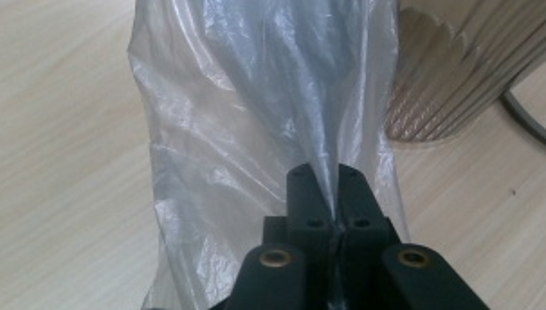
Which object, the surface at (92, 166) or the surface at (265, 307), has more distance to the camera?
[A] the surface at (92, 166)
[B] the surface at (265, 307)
A
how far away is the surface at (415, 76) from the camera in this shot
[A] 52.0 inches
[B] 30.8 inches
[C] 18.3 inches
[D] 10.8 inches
D
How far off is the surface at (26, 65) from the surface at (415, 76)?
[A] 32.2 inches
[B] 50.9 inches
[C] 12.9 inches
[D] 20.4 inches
C
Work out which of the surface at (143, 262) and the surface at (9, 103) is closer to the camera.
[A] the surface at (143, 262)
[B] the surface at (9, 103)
A
